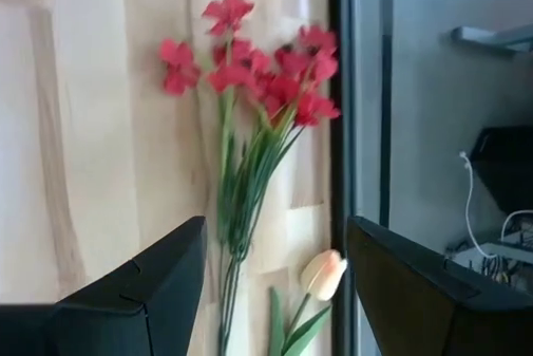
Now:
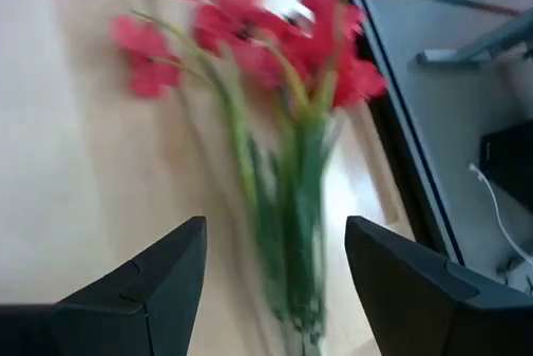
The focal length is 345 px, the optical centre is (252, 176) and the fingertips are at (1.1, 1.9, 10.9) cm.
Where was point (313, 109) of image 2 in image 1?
[274, 131]
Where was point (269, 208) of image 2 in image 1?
[232, 180]
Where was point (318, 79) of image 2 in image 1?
[283, 110]
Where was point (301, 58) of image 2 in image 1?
[277, 91]
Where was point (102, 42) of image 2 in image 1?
[151, 51]
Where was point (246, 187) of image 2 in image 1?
[221, 165]
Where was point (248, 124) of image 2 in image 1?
[234, 122]
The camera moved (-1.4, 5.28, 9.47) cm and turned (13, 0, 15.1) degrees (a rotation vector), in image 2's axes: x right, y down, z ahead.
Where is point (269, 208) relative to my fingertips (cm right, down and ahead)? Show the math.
Match in image 1: (232, 180)
Lens distortion: small
Without the rotation = (232, 180) rotated by (-13, 0, -15.1) degrees = (244, 264)
Disparity in y = 264 - 208 = 56 px
Pixels from centre = 264 - 176 = 88 px
Depth = (focal length · move down - pixels from centre · move ahead) / disparity = (345 · 5.28 - 88 · 9.47) / 56 = (1821.6 - 833.36) / 56 = 988.24 / 56 = 17.6 cm
Right of the camera = (x - centre x) · depth / focal length = (269 - 252) · 17.6 / 345 = 0.9 cm
Down from the camera = (y - centre y) · depth / focal length = (208 - 176) · 17.6 / 345 = 1.6 cm
From the fingertips = (right, down, depth) - fingertips = (0.9, 1.6, 17.6) - (1.1, 1.9, 10.9) = (-0.2, -0.3, 6.7) cm
If I closed now, would that point be between the fingertips? no
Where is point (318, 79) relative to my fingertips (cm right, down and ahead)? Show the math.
Match in image 1: (283, 110)
Lens distortion: small
Without the rotation = (283, 110) rotated by (-13, 0, -15.1) degrees = (275, 183)
Disparity in y = 183 - 79 = 104 px
Pixels from centre = 183 - 176 = 7 px
Depth = (focal length · move down - pixels from centre · move ahead) / disparity = (345 · 5.28 - 7 · 9.47) / 104 = (1821.6 - 66.29) / 104 = 1755.31 / 104 = 16.9 cm
Right of the camera = (x - centre x) · depth / focal length = (318 - 252) · 16.9 / 345 = 3.2 cm
Down from the camera = (y - centre y) · depth / focal length = (79 - 176) · 16.9 / 345 = -4.8 cm
From the fingertips = (right, down, depth) - fingertips = (3.2, -4.8, 16.9) - (1.1, 1.9, 10.9) = (2.1, -6.7, 6.0) cm
If I closed now, would that point be between the fingertips? no
